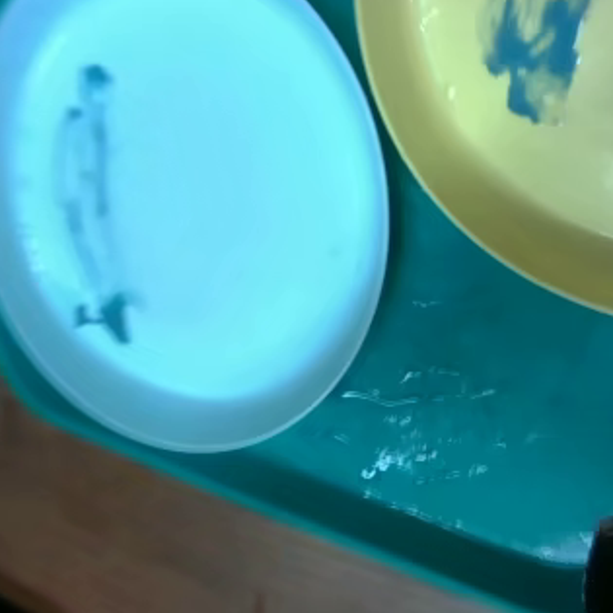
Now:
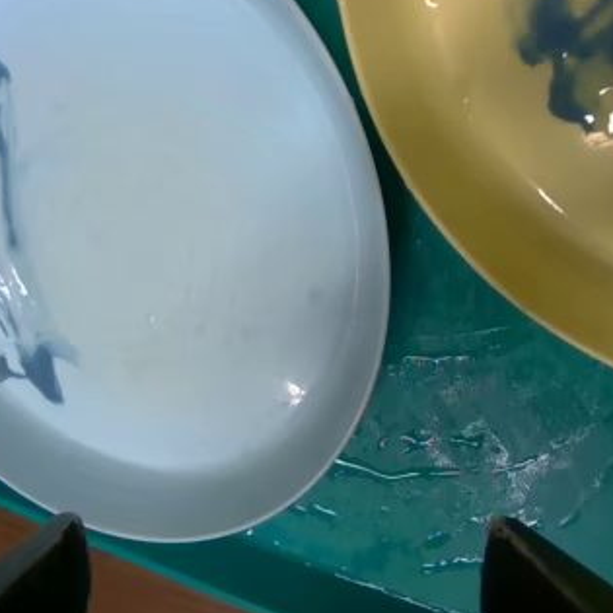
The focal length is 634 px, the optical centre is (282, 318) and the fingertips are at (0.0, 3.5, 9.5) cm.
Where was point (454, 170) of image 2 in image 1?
[437, 150]
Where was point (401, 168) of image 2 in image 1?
[400, 148]
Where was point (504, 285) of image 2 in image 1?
[478, 236]
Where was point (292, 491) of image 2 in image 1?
[305, 406]
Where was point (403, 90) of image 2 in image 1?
[406, 97]
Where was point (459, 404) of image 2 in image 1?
[440, 342]
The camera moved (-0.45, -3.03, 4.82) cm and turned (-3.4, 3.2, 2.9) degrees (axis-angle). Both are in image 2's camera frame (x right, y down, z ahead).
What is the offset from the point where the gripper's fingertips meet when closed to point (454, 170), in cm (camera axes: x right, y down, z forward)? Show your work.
In image 1: (437, 150)
Lens distortion: small
Without the rotation = (437, 150) rotated by (3.4, -3.2, -2.9) degrees = (393, 104)
Shift in y = 104 - 170 = -66 px
Pixels from centre = 104 - 318 = -214 px
Depth = (focal length × move down - pixels from centre × move ahead) / shift = (634 × (-3.03) - (-214) × 4.82) / (-66) = (-1921.02 - (-1031.48)) / (-66) = -889.54 / (-66) = 13.5 cm
Right of the camera = (x - centre x) × depth / focal length = (454 - 282) × 13.5 / 634 = 3.7 cm
Down from the camera = (y - centre y) × depth / focal length = (170 - 318) × 13.5 / 634 = -3.2 cm
From the fingertips = (right, down, depth) - fingertips = (3.7, -3.2, 13.5) - (0.0, 3.5, 9.5) = (3.7, -6.7, 4.0) cm
Between the fingers? no
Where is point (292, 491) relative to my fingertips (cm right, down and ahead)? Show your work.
In image 1: (305, 406)
Lens distortion: small
Without the rotation = (305, 406) rotated by (3.4, -3.2, -2.9) degrees = (273, 368)
Shift in y = 368 - 491 = -123 px
Pixels from centre = 368 - 318 = 50 px
Depth = (focal length × move down - pixels from centre × move ahead) / shift = (634 × (-3.03) - 50 × 4.82) / (-123) = (-1921.02 - 241) / (-123) = -2162.02 / (-123) = 17.6 cm
Right of the camera = (x - centre x) × depth / focal length = (292 - 282) × 17.6 / 634 = 0.3 cm
Down from the camera = (y - centre y) × depth / focal length = (491 - 318) × 17.6 / 634 = 4.8 cm
From the fingertips = (right, down, depth) - fingertips = (0.3, 4.8, 17.6) - (0.0, 3.5, 9.5) = (0.3, 1.3, 8.1) cm
Between the fingers? no
